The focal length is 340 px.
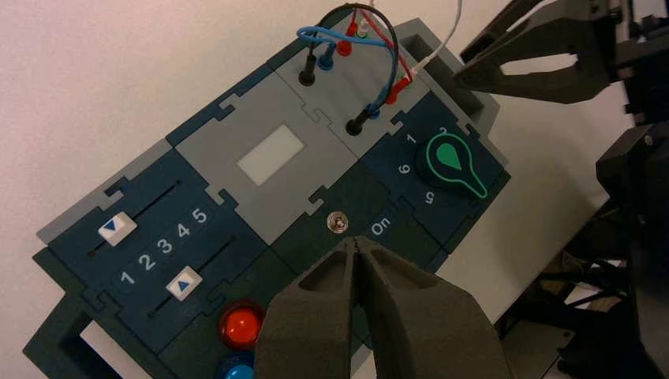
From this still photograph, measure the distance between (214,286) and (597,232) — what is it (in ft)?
1.202

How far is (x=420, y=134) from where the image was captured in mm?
298

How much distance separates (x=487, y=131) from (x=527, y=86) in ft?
0.394

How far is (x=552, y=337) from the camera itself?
1.657ft

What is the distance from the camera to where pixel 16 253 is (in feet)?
0.932

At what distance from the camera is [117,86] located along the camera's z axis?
0.329 metres

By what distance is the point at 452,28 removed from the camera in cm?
44.2

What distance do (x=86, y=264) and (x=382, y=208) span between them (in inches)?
8.28

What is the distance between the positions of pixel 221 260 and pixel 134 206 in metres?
0.069

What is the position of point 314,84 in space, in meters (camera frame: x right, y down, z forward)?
(-0.016, -0.089, 0.283)

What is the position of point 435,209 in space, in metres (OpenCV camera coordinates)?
(0.086, 0.015, 0.287)

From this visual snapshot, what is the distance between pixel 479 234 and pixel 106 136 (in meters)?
0.384

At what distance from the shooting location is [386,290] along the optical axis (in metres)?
0.089

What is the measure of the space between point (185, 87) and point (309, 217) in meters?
0.200

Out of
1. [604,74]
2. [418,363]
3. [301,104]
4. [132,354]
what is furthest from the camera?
[301,104]

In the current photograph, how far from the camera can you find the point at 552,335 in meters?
0.508

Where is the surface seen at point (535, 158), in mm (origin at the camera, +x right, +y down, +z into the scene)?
(237, -40, 399)

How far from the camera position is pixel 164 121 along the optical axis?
33.3 cm

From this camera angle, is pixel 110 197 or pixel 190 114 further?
pixel 190 114

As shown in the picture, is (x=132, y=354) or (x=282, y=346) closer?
(x=282, y=346)

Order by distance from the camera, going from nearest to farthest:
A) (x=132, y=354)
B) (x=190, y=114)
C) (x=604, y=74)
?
(x=604, y=74) → (x=132, y=354) → (x=190, y=114)

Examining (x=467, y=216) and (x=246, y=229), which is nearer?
(x=246, y=229)

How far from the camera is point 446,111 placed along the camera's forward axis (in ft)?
1.014
